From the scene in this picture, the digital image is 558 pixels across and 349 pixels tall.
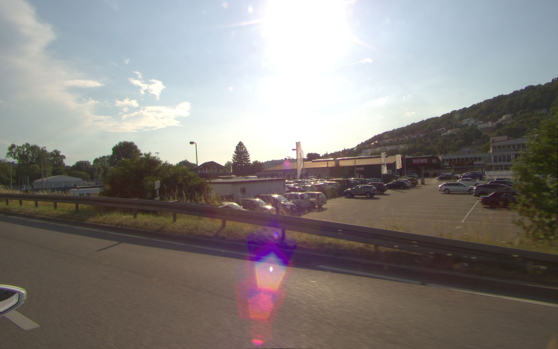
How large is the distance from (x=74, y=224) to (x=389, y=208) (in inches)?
940

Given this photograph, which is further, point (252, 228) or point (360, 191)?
point (360, 191)

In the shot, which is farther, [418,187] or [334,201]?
[418,187]

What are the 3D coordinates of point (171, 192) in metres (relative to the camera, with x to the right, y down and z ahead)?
(-5.32, 0.61, 14.08)

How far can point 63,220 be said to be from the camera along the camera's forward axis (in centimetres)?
1040

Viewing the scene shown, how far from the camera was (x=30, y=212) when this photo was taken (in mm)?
12349

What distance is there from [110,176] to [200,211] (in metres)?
9.47

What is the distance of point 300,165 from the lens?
32.8m

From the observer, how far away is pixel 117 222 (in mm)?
8925

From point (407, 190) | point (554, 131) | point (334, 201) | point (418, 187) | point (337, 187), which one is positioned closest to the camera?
point (554, 131)

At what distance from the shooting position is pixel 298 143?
32.8 metres

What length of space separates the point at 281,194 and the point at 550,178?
2442cm

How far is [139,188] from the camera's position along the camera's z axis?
13069 mm

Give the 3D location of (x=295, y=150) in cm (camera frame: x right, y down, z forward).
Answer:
(196, -349, 3549)

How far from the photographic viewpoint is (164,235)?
7.34m

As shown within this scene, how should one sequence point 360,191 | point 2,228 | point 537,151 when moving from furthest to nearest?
1. point 360,191
2. point 2,228
3. point 537,151

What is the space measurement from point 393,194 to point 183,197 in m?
36.9

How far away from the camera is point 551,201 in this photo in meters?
6.75

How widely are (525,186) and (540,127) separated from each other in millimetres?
1448

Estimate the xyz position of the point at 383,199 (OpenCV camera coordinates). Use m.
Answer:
(12.88, 2.32, 35.29)

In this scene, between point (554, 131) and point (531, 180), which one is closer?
point (554, 131)

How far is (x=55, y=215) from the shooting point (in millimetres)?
11311

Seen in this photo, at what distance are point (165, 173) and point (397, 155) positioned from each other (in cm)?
5787
